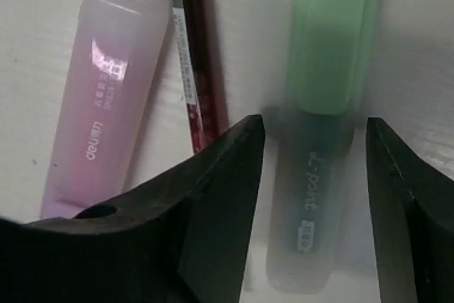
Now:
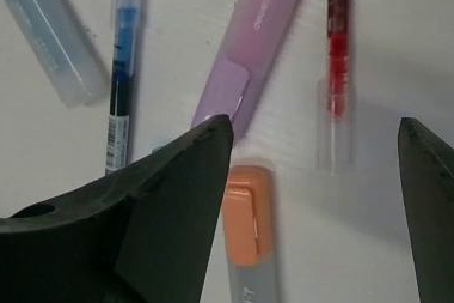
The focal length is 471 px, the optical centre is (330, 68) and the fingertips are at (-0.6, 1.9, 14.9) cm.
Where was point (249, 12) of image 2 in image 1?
[76, 141]
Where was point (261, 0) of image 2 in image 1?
[89, 124]
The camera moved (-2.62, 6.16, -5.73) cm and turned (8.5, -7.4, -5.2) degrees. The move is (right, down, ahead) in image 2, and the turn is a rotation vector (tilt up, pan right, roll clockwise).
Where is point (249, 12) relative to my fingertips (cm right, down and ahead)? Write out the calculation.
Match in image 1: (76, 141)
Lens distortion: small
Without the rotation = (76, 141) rotated by (-8.5, 7.4, 5.2) degrees = (135, 188)
Disparity in y = 188 - 12 = 176 px
Pixels from centre = 188 - 68 = 120 px
Depth = (focal length * move down - pixels from centre * move ahead) / disparity = (471 * 6.16 - 120 * (-5.73)) / 176 = (2901.36 - (-687.6)) / 176 = 3588.96 / 176 = 20.4 cm
Right of the camera = (x - centre x) * depth / focal length = (249 - 330) * 20.4 / 471 = -3.5 cm
Down from the camera = (y - centre y) * depth / focal length = (12 - 68) * 20.4 / 471 = -2.4 cm
From the fingertips = (right, down, depth) - fingertips = (-3.5, -2.4, 20.4) - (-0.6, 1.9, 14.9) = (-2.9, -4.3, 5.5) cm
Is that point where the fingertips would close? no
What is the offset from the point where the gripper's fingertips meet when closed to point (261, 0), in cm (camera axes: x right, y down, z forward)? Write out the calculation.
Match in image 1: (89, 124)
Lens distortion: small
Without the rotation = (89, 124) rotated by (-8.5, 7.4, 5.2) degrees = (150, 172)
Disparity in y = 172 - 0 = 172 px
Pixels from centre = 172 - 68 = 104 px
Depth = (focal length * move down - pixels from centre * move ahead) / disparity = (471 * 6.16 - 104 * (-5.73)) / 172 = (2901.36 - (-595.92)) / 172 = 3497.28 / 172 = 20.3 cm
Right of the camera = (x - centre x) * depth / focal length = (261 - 330) * 20.3 / 471 = -3.0 cm
Down from the camera = (y - centre y) * depth / focal length = (0 - 68) * 20.3 / 471 = -2.9 cm
From the fingertips = (right, down, depth) - fingertips = (-3.0, -2.9, 20.3) - (-0.6, 1.9, 14.9) = (-2.4, -4.8, 5.4) cm
Is that point where the fingertips would close? no
